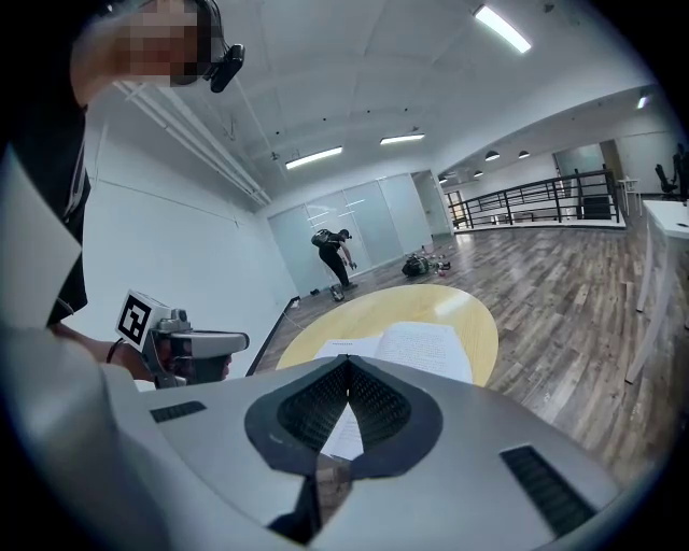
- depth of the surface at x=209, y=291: 1.52 meters.
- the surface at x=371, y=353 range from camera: 0.33 meters.
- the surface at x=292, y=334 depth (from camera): 2.41 meters.
